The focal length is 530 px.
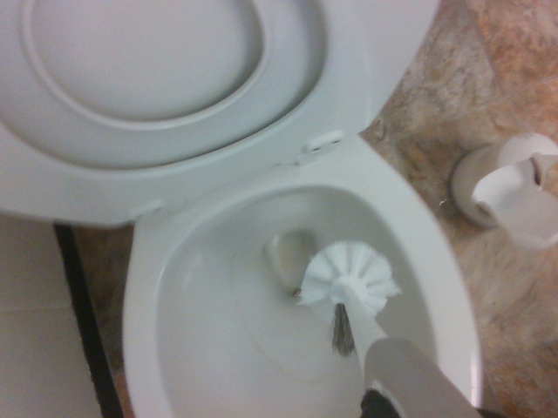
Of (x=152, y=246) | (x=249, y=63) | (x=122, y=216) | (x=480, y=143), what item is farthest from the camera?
(x=480, y=143)

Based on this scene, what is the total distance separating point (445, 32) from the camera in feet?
3.077

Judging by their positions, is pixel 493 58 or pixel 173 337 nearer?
pixel 173 337

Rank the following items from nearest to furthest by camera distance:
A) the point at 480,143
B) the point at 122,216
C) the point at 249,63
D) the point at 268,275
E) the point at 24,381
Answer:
the point at 249,63 < the point at 122,216 < the point at 24,381 < the point at 268,275 < the point at 480,143

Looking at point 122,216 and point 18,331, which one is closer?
point 122,216

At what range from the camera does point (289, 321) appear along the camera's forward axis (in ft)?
2.448

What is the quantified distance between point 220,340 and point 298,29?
1.450 ft

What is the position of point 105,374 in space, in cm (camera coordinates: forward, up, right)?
(85.5, -27.5, -27.9)

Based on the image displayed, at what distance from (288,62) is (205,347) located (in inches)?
15.72

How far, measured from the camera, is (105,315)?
894 millimetres

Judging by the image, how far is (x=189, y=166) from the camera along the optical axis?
18.21 inches

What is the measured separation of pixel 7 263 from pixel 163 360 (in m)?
0.303

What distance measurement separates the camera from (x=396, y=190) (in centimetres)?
54.4

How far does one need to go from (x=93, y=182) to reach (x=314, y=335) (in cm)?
40.2

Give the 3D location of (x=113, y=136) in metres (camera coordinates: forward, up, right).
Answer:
(0.405, 0.051, -0.127)

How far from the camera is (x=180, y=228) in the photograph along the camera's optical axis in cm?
55.8

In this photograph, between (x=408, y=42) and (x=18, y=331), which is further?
(x=18, y=331)

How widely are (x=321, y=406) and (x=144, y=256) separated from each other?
0.975 ft

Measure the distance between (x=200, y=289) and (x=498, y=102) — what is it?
604 mm

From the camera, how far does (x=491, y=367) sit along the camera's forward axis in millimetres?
856

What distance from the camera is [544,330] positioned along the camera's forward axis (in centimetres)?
85.3

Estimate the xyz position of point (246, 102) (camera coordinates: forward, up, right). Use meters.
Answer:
(0.419, 0.080, -0.027)

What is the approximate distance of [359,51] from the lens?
15.69 inches
